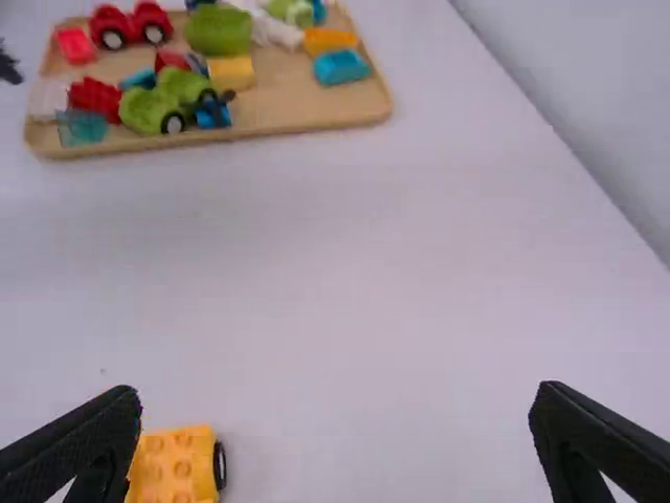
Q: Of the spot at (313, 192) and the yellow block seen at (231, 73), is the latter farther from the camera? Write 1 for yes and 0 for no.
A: 1
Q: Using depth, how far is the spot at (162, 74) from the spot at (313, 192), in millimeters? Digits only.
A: 211
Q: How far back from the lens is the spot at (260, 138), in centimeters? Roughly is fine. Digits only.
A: 43
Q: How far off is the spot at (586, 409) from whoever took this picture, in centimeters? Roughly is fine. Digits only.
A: 8
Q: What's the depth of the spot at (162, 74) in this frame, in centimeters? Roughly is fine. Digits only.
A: 43
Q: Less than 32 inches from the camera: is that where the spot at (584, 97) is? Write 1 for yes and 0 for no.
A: 1
